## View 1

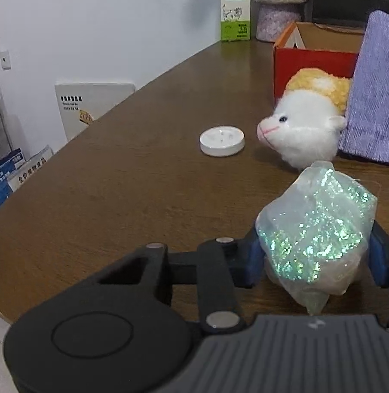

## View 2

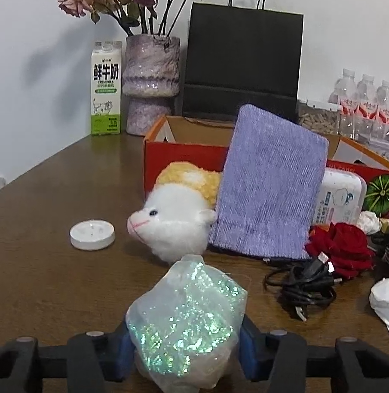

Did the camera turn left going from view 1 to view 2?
no
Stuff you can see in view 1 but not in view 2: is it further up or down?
down
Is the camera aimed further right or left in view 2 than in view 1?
right
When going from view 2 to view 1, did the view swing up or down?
down
